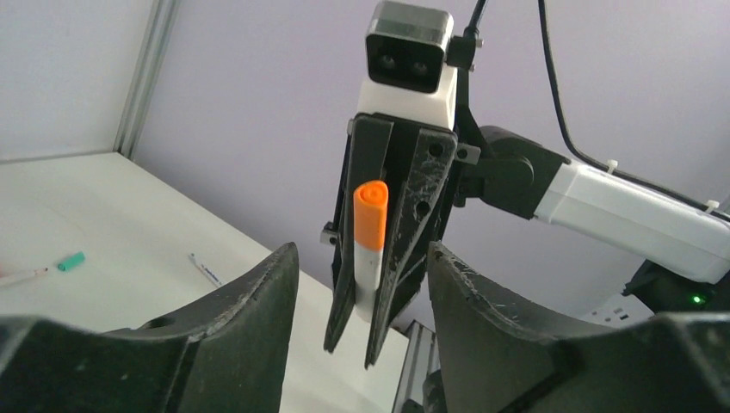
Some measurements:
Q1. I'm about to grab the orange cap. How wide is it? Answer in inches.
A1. 0.5 in

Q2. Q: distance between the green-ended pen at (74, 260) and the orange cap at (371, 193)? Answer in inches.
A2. 20.5 in

